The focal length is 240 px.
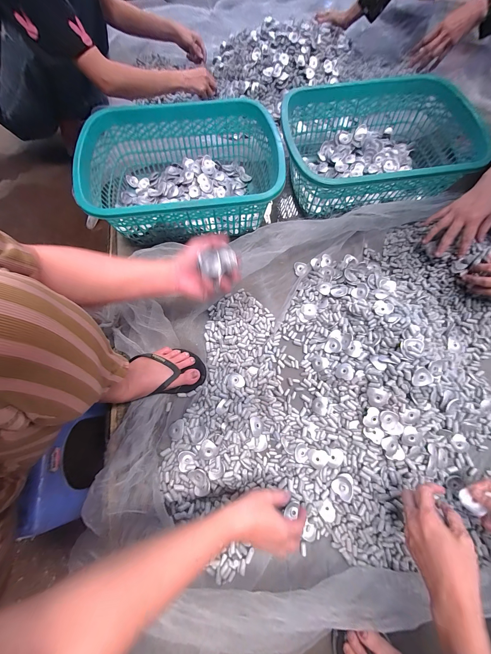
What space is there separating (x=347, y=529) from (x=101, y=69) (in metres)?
1.22

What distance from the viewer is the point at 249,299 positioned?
58.6cm

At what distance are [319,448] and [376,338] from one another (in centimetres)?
24.5

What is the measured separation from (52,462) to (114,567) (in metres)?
0.28

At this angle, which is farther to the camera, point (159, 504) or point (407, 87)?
point (407, 87)

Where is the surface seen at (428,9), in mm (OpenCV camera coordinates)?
(647, -1126, 856)

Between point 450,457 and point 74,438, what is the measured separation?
81.3 cm

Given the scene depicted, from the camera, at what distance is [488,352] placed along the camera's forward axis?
53.8cm

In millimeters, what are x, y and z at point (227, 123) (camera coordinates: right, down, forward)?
(-48, -547, 649)

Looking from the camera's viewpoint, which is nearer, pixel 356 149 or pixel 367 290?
pixel 367 290

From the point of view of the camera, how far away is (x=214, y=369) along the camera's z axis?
20.97 inches

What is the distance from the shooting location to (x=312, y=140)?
73.2cm

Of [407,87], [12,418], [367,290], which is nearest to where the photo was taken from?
[12,418]

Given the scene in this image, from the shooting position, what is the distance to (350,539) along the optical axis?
1.393ft

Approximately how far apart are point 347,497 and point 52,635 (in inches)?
16.09

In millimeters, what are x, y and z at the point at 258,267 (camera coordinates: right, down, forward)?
(31, -141, 572)

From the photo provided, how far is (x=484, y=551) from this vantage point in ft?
1.33

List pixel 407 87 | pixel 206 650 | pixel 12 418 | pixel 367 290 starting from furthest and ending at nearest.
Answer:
pixel 407 87, pixel 367 290, pixel 206 650, pixel 12 418

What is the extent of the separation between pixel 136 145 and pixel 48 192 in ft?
1.83

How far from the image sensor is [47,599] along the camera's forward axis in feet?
0.72

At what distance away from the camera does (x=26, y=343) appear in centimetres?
18.0

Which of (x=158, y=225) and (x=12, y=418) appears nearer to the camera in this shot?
(x=12, y=418)

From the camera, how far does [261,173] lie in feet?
2.21
